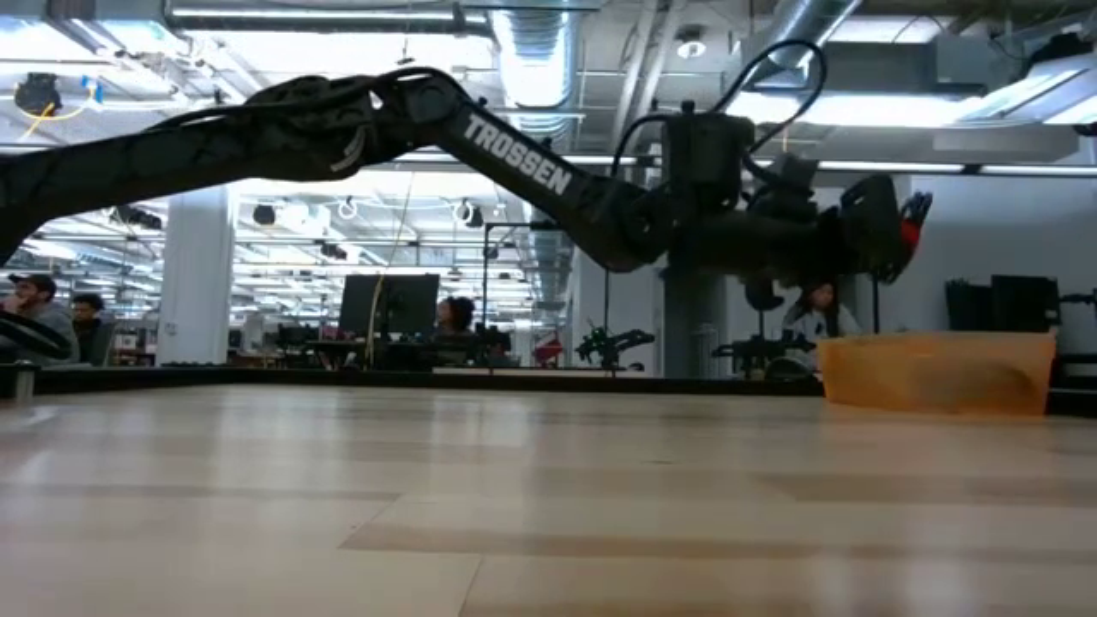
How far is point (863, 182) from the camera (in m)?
0.414
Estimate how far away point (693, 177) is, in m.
0.434
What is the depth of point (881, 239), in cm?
39.8
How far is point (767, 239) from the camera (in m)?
0.450
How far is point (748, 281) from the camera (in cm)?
48.8
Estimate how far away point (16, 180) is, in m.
0.370
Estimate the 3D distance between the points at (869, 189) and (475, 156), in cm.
29.2
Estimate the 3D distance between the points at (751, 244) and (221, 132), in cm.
40.4
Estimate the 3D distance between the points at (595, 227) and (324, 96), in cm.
21.1
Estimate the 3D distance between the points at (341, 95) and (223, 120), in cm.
8.8
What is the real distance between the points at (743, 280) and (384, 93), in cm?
32.6
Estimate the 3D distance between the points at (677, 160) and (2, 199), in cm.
47.9
